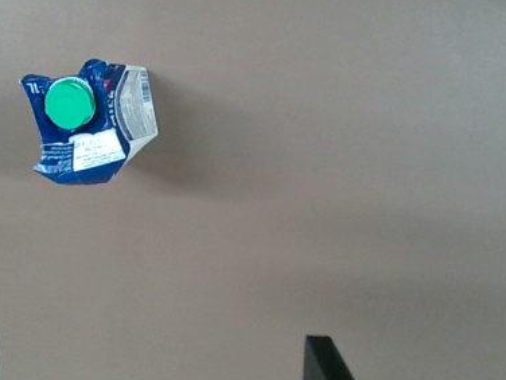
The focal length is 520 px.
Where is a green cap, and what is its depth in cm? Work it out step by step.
Location: (69, 103)
Edge pixels: (69, 77), (69, 130)
Span in pixels = 130 - 77 = 53 px
Real span ≈ 3.4 cm
Depth = focal length · real span / span in pixels = 520 · 3.4 / 53 = 33.4 cm
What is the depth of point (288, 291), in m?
0.561
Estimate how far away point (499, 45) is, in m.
0.515
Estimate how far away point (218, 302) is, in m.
0.565
